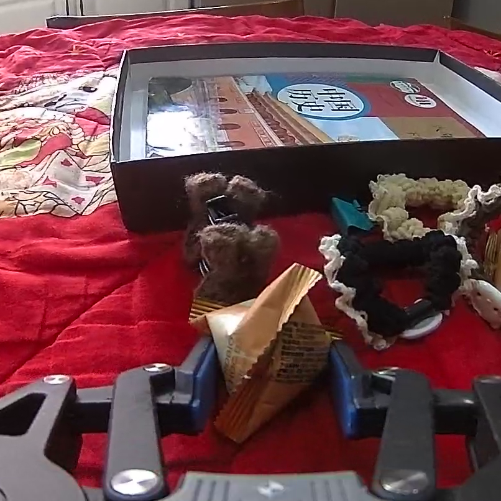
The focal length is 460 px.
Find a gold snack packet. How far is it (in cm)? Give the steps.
Position in the image: (271, 340)
Edge pixels: (242, 303), (294, 397)
Size in pixels = √((294 − 242)² + (397 − 303)²) = 107 px
Physical size ≈ 3.4 cm
Depth = focal length × physical size / size in pixels = 460 × 3.4 / 107 = 14.6 cm
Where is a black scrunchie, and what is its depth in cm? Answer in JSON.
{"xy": [434, 253], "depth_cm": 19.2}
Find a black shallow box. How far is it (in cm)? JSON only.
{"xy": [303, 177], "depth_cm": 23.8}
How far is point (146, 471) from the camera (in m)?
0.064
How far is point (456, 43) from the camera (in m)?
0.647
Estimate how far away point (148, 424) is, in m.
0.079
